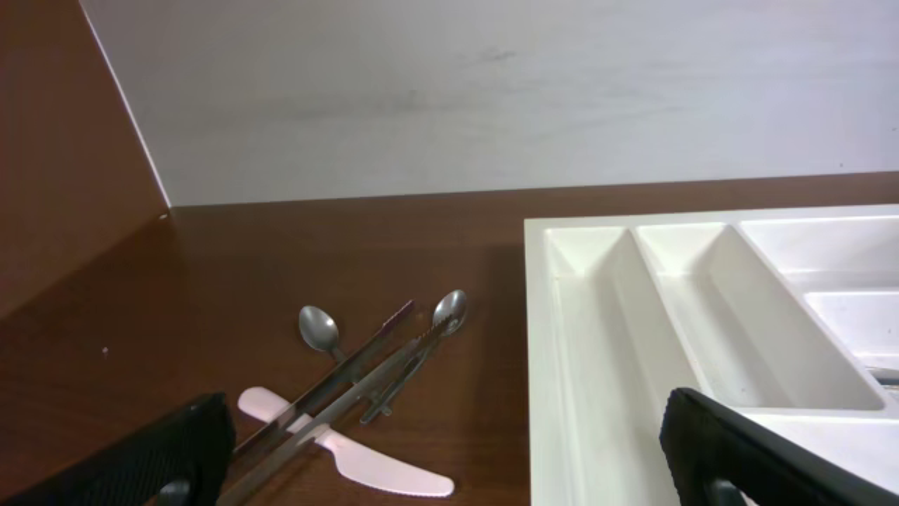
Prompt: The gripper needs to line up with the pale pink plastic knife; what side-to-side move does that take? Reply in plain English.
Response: About 2.0 inches left.

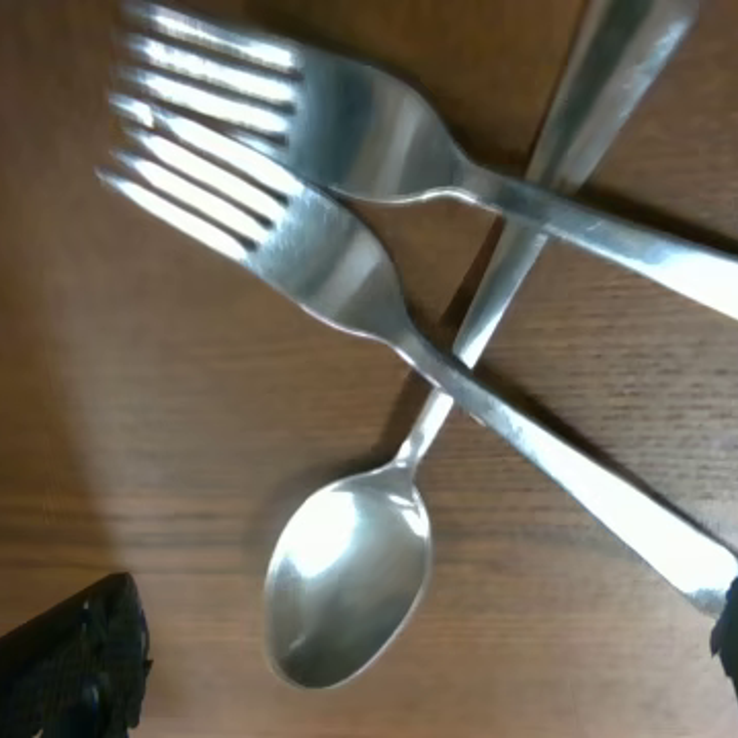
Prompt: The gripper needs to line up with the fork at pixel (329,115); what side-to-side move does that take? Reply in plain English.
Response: About 0.9 inches left.

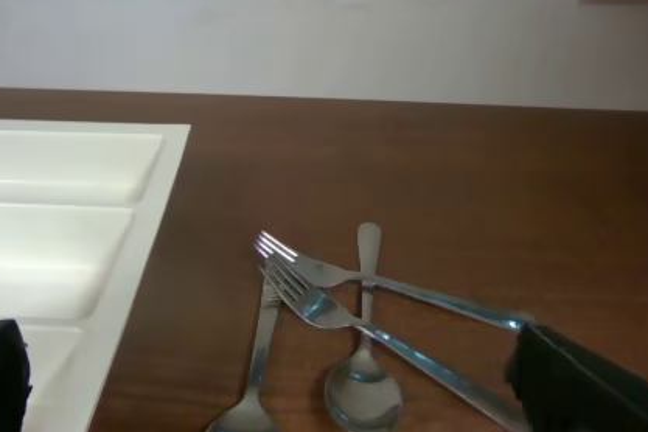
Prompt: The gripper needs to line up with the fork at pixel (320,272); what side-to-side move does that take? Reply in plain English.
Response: About 1.4 inches right.

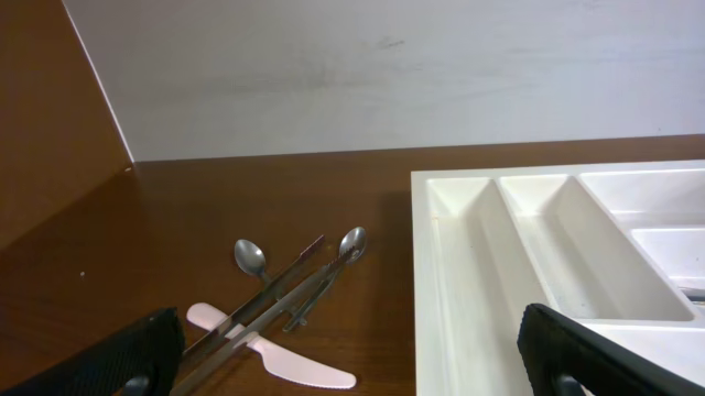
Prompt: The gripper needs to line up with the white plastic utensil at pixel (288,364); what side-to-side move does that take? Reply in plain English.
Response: About 2.0 inches left.

